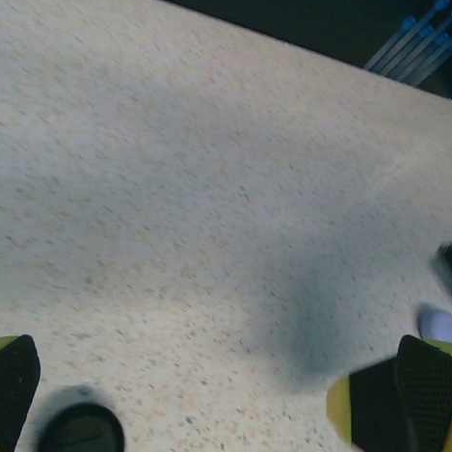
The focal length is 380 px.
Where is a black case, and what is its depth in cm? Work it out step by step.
Pixel: (79, 434)
Opposite edges: (45, 426), (121, 426)
Size in pixels = 121 − 45 = 76 px
Actual size ≈ 4.2 cm
Depth = focal length × actual size / size in pixels = 380 × 4.2 / 76 = 21.0 cm
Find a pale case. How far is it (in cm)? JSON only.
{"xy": [442, 325], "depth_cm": 37.3}
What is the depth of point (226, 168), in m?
0.371
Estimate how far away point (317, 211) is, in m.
0.398
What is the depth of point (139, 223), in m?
0.303
